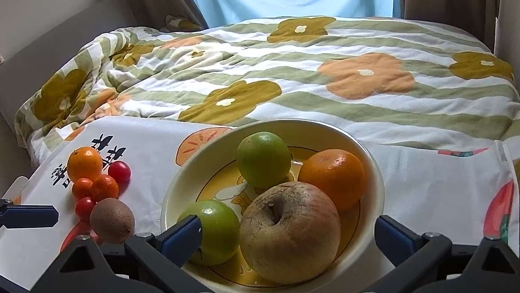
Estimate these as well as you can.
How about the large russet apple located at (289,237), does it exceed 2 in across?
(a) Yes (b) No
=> (a) Yes
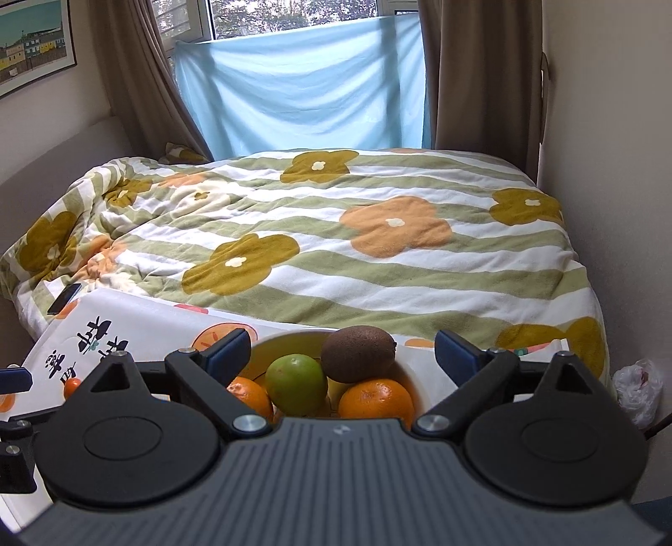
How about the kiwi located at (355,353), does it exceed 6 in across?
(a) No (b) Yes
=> (a) No
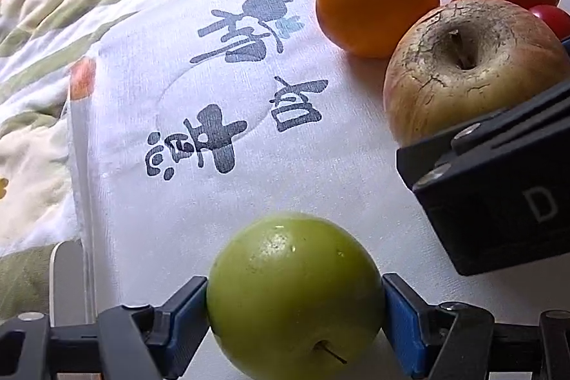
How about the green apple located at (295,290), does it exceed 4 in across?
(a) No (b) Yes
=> (a) No
